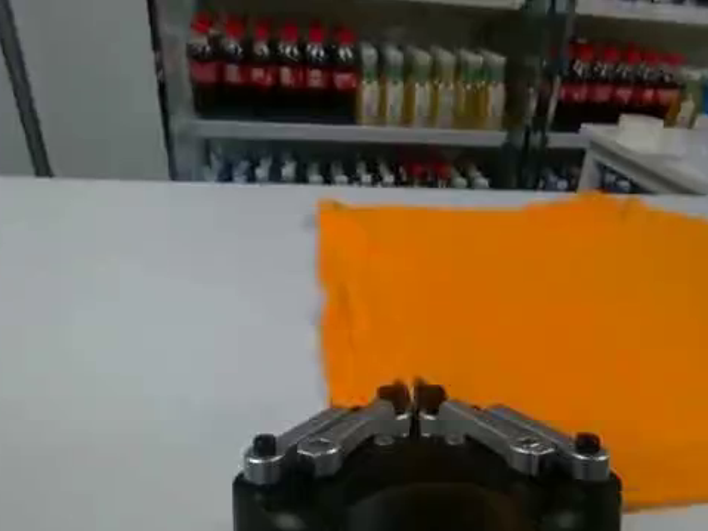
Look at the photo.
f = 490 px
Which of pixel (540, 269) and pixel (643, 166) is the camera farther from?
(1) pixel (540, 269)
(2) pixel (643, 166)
(2) pixel (643, 166)

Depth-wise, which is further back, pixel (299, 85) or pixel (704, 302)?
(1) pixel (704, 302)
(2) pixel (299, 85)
(2) pixel (299, 85)

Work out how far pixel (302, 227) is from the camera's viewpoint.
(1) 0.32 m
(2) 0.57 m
(2) 0.57 m

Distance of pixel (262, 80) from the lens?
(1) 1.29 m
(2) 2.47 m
(1) 1.29 m

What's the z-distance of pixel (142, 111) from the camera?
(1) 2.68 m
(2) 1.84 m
(2) 1.84 m

